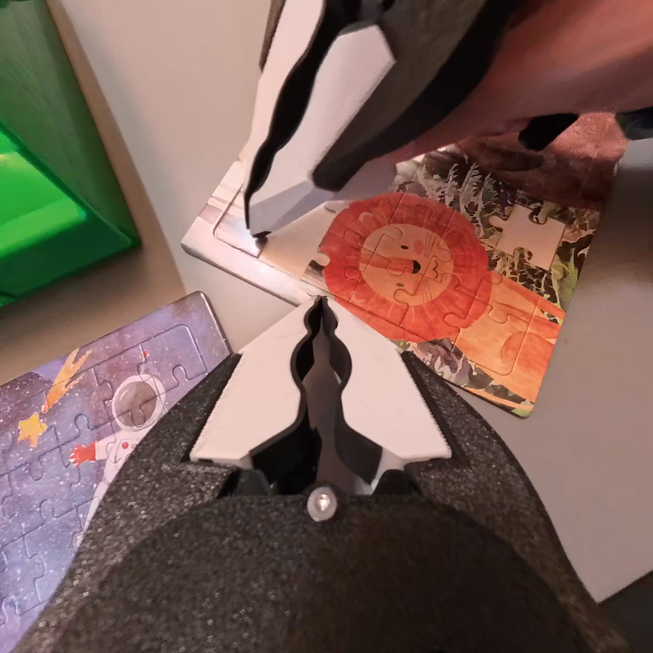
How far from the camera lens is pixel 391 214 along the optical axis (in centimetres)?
16.7

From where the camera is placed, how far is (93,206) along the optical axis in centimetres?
11.9

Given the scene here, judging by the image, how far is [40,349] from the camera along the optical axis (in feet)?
0.509

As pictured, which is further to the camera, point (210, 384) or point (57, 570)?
point (57, 570)

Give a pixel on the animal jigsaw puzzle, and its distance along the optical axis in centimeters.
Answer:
[406, 268], 16.0 centimeters

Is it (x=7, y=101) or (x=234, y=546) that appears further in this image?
(x=7, y=101)

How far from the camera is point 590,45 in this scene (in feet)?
0.249

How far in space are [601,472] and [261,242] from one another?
0.216 m

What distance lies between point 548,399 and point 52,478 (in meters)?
0.256

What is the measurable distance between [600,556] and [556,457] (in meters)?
0.045

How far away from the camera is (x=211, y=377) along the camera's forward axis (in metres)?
0.085

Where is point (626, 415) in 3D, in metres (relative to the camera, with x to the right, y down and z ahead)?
(0.154, 0.046, 0.140)

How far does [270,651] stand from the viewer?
37mm

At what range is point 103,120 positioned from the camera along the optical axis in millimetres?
186

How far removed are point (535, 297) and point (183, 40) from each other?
0.295m

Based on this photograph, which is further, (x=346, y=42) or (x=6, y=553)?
(x=6, y=553)

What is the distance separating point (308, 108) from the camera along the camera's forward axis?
9.4 centimetres

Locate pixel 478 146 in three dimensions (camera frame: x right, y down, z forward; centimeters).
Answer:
(9.6, -11.4, 17.4)
